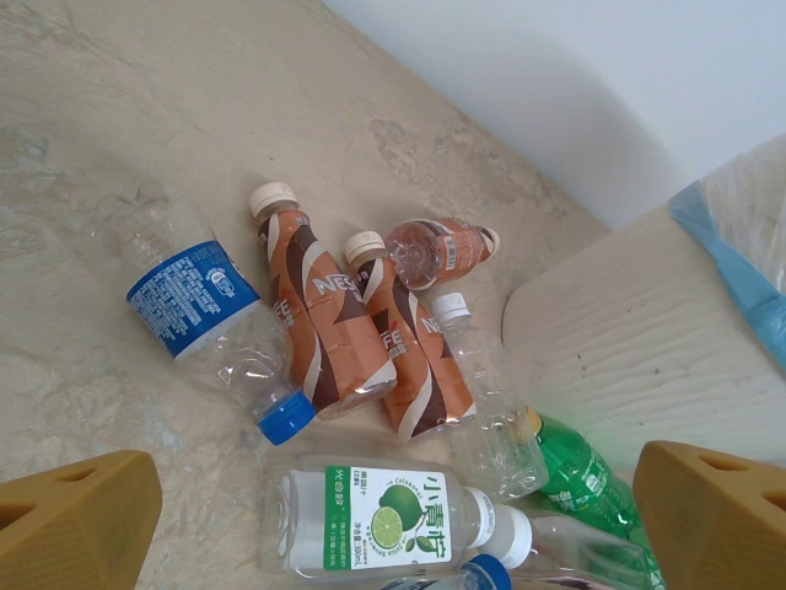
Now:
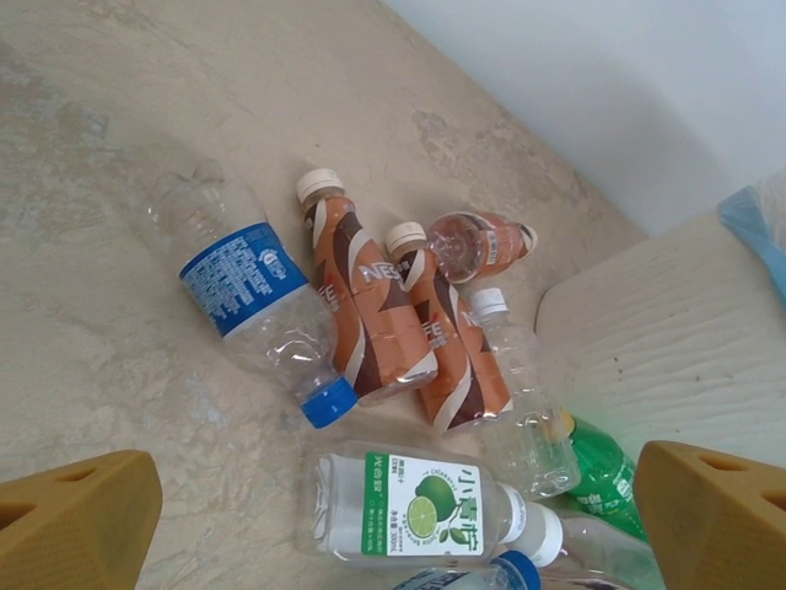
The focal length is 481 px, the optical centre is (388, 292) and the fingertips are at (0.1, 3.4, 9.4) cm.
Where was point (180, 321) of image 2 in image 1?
[130, 345]
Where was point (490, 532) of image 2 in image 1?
[458, 538]
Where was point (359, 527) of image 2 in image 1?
[321, 543]
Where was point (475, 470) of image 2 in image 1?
[441, 476]
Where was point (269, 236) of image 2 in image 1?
[217, 254]
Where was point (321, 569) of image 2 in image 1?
[286, 588]
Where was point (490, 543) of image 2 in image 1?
[458, 549]
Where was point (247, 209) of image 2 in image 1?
[195, 228]
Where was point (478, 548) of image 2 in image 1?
[446, 555]
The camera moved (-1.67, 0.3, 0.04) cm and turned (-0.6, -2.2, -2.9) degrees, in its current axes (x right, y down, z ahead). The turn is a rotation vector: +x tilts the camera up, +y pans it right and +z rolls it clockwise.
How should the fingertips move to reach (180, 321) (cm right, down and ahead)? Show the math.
In image 1: (130, 345)
Lens distortion: small
Without the rotation = (130, 345) rotated by (0.6, 2.2, 2.9) degrees = (151, 327)
Parallax in x = 151 - 180 = -29 px
Pixels from centre = 151 - 388 = -237 px
Depth = (focal length × move right - pixels from centre × move ahead) / parallax = (481 × (-1.67) - (-237) × 0.04) / (-29) = (-803.27 - (-9.48)) / (-29) = -793.79 / (-29) = 27.4 cm
Right of the camera = (x - centre x) × depth / focal length = (180 - 388) × 27.4 / 481 = -11.8 cm
Down from the camera = (y - centre y) × depth / focal length = (321 - 292) × 27.4 / 481 = 1.7 cm
From the fingertips = (right, down, depth) - fingertips = (-11.8, 1.7, 27.4) - (0.1, 3.4, 9.4) = (-11.9, -1.7, 18.0) cm
If I closed now, would that point be between the fingertips? no
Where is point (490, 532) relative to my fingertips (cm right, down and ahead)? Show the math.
In image 1: (458, 538)
Lens distortion: small
Without the rotation = (458, 538) rotated by (0.6, 2.2, 2.9) degrees = (464, 537)
Parallax in x = 464 - 490 = -26 px
Pixels from centre = 464 - 388 = 76 px
Depth = (focal length × move right - pixels from centre × move ahead) / parallax = (481 × (-1.67) - 76 × 0.04) / (-26) = (-803.27 - 3.04) / (-26) = -806.31 / (-26) = 31.0 cm
Right of the camera ≈ 6.7 cm
Down from the camera ≈ 15.7 cm
From the fingertips = (right, down, depth) - fingertips = (6.7, 15.7, 31.0) - (0.1, 3.4, 9.4) = (6.6, 12.3, 21.6) cm
If I closed now, would that point be between the fingertips? no
